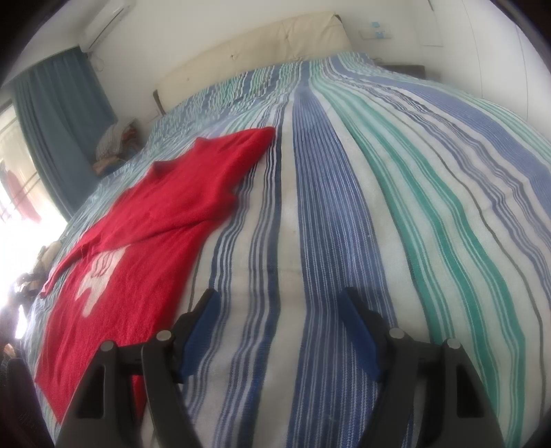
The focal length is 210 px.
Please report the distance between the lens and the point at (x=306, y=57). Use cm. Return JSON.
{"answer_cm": 103.9}
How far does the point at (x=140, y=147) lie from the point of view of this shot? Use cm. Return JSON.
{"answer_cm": 187.0}
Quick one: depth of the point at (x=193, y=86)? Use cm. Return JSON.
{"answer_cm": 128.0}
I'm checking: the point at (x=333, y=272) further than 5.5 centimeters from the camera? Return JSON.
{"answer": true}
